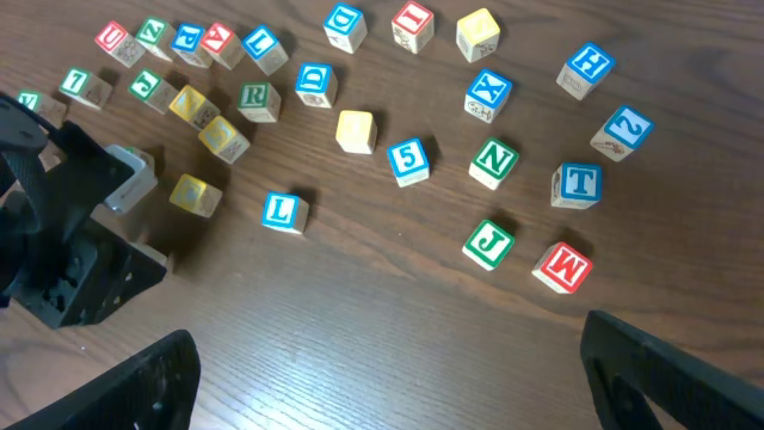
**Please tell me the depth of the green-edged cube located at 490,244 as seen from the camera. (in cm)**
31.4 cm

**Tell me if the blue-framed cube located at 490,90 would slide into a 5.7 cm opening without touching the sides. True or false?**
True

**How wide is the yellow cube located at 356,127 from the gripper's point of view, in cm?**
3.6 cm

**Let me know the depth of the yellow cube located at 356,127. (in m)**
0.353 m

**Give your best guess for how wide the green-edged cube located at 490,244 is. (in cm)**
3.0 cm

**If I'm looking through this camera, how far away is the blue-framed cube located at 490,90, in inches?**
13.4 in

